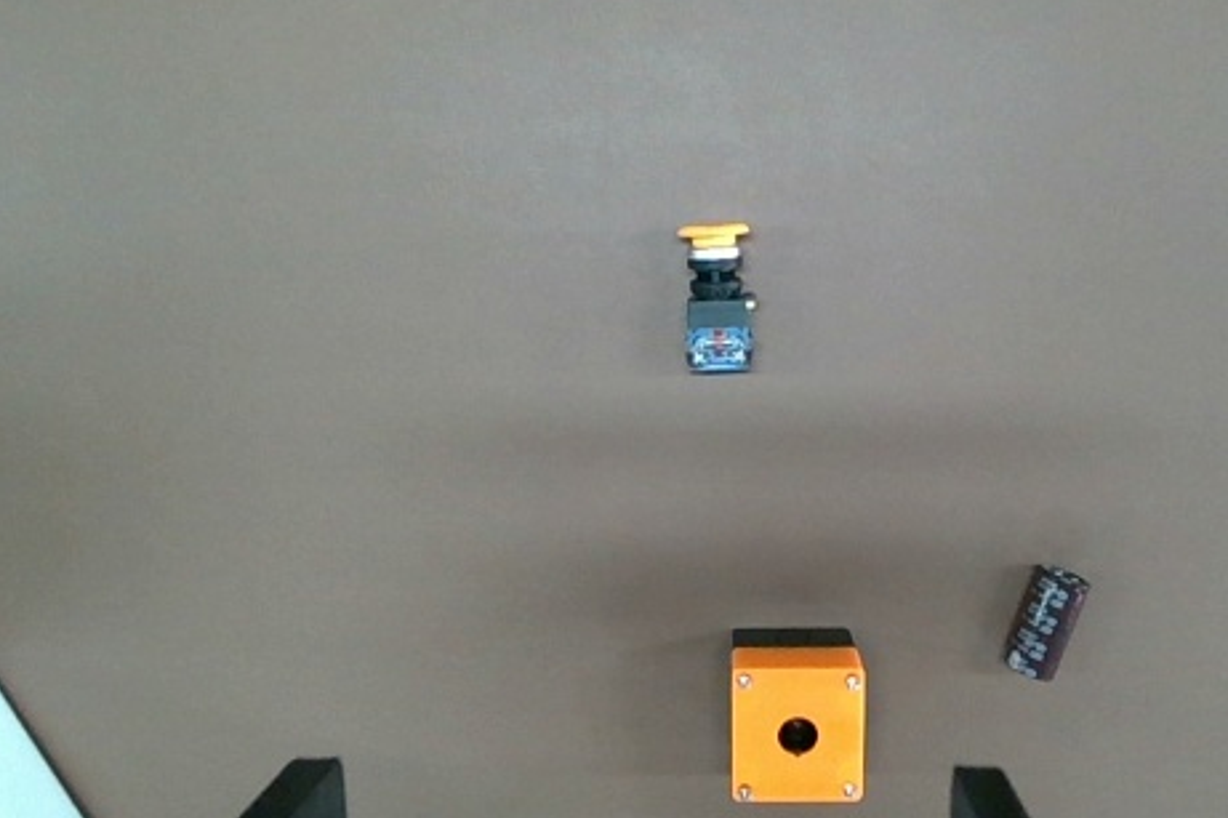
A grasp on the small orange box requires a jaw opening of about 7cm.
